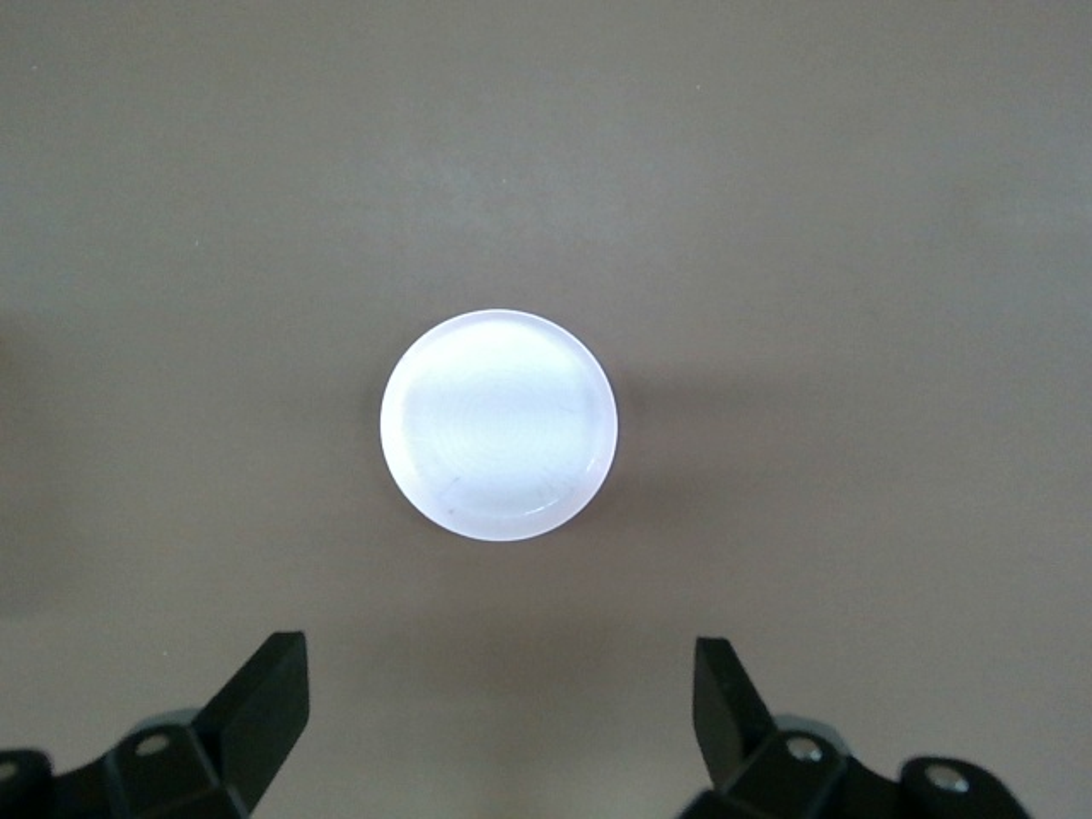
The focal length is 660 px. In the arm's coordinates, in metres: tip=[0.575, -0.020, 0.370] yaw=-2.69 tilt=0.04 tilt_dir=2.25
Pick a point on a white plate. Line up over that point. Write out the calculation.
White plate: at (499, 417)
Going straight down, the gripper lands at: (527, 414)
Gap right in the image ≈ -0.023 m
Gap up in the image ≈ -0.002 m
Image right, in the arm's axes = (cos(yaw), sin(yaw)) = (cos(-2.69), sin(-2.69)) = (-0.900, -0.436)
Image up, in the arm's axes = (-sin(yaw), cos(yaw)) = (0.436, -0.900)
Move = gap right × image right + gap up × image up = -0.023 × (-0.900, -0.436) + (-0.002) × (0.436, -0.900) = (0.020, 0.012) m
New position = tip + move = (0.575, -0.020) + (0.020, 0.012) = (0.595, -0.008) m
Length of the move = √(0.020² + 0.012²) = 0.023 m
Lined up already (within 0.02 m)? 0.023 ≥ 0.02, so no
